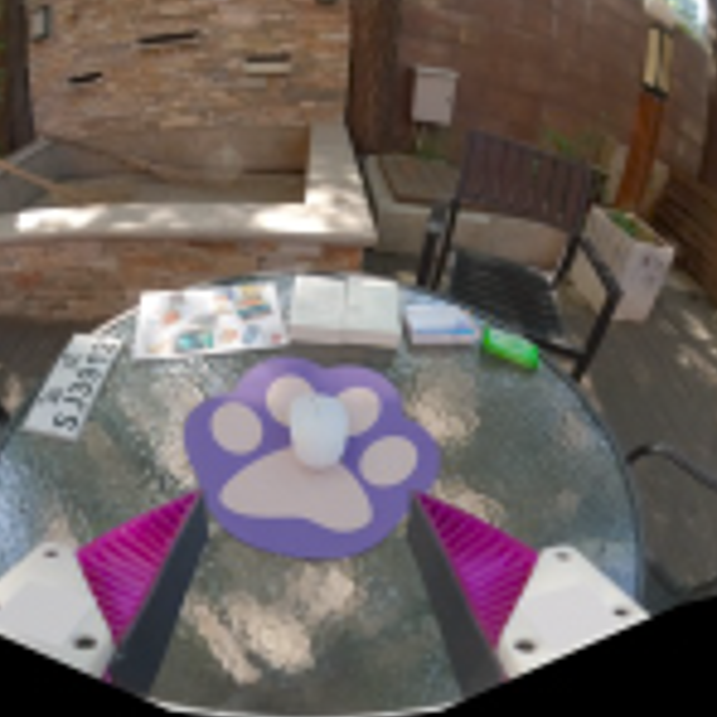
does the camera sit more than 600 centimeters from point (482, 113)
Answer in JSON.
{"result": false}

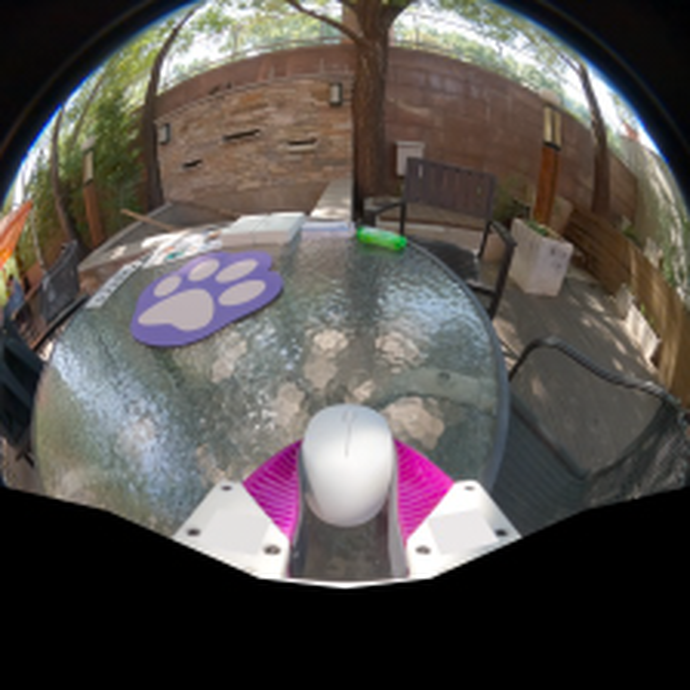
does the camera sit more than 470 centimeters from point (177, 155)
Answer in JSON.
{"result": false}

